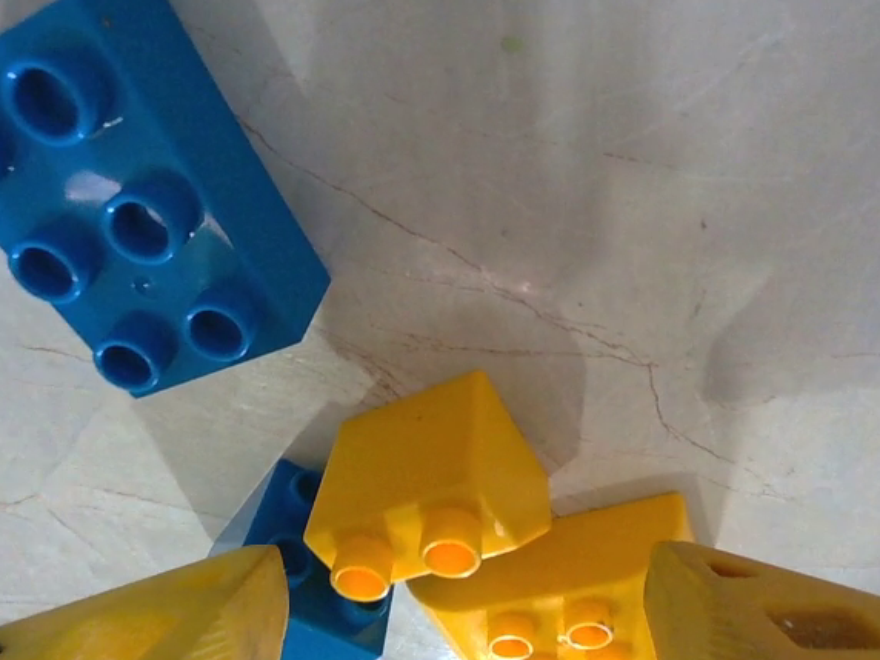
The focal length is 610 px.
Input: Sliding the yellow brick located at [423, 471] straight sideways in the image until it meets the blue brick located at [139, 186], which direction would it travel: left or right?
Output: left
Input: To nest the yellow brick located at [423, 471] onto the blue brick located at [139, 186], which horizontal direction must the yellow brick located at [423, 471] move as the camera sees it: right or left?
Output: left
